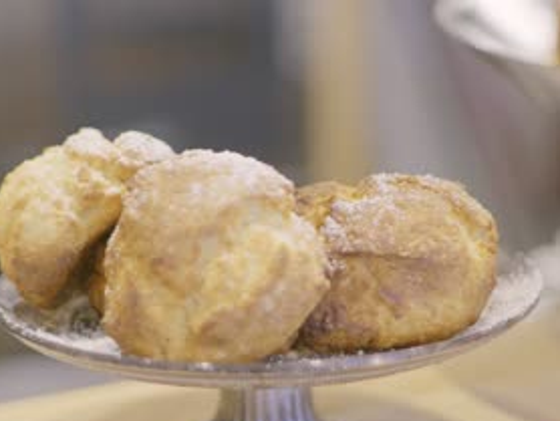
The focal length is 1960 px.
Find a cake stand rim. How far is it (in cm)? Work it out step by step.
Position in the image: (272, 367)
Edges: (3, 327), (534, 307)
Size in the image = sqrt((534 - 3)^2 + (327 - 307)^2) = 531 px
Physical size: about 20.7 cm
Depth = focal length * physical size / size in the image = 1960 * 20.7 / 531 = 76.4 cm
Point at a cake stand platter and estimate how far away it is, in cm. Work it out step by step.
Position in the image: (260, 403)
Edges: (19, 339), (534, 303)
Size in the image = sqrt((534 - 19)^2 + (339 - 303)^2) = 516 px
Physical size: about 22.3 cm
Depth = focal length * physical size / size in the image = 1960 * 22.3 / 516 = 84.7 cm
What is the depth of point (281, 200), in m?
0.79
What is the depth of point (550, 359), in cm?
99.6
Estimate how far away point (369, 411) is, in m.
0.93
